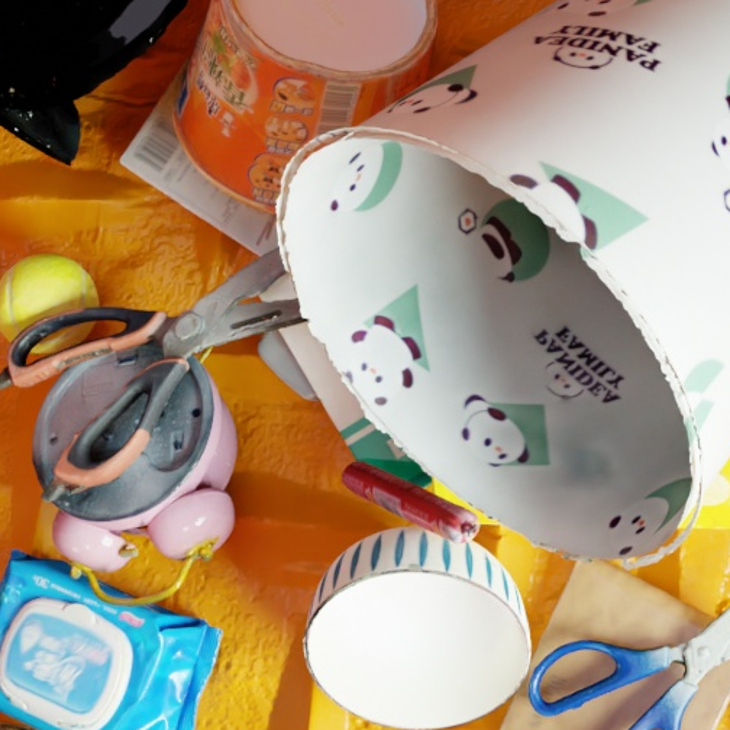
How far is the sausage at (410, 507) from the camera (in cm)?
69.6
